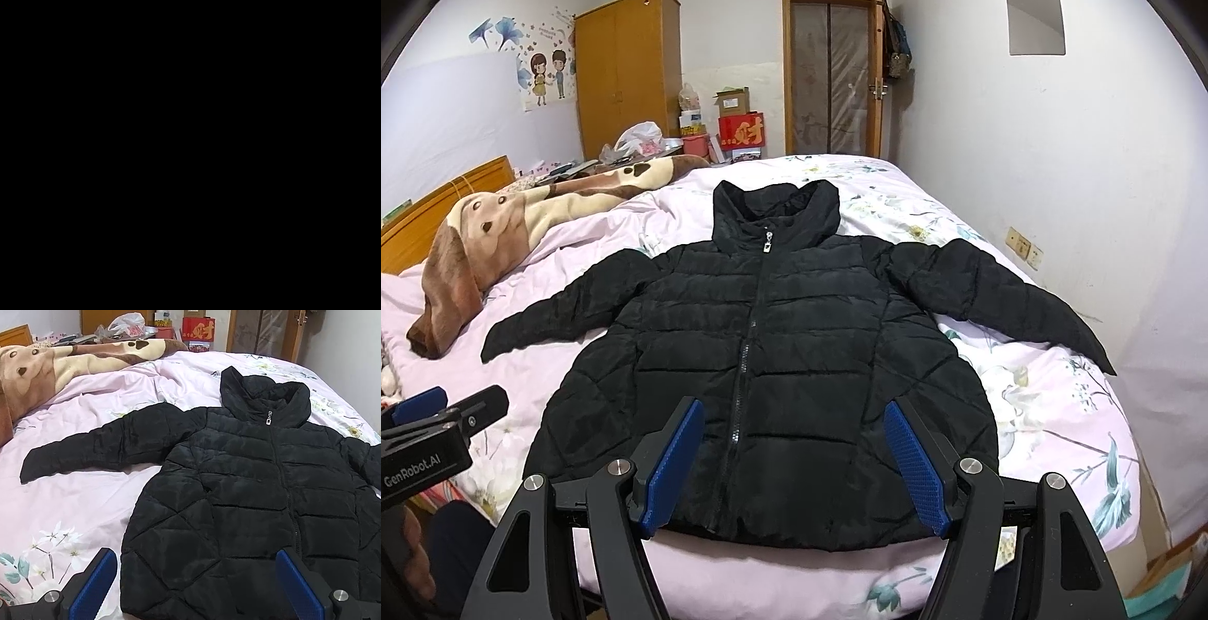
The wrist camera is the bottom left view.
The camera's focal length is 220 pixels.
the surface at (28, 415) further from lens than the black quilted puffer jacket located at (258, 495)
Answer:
yes
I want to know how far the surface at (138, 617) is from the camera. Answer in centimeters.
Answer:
20.6
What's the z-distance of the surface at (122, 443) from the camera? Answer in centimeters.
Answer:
47.5
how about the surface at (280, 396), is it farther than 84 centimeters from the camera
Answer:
no
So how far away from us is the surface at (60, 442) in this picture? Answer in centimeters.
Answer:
49.0
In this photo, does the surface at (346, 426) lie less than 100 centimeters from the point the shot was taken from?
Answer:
yes
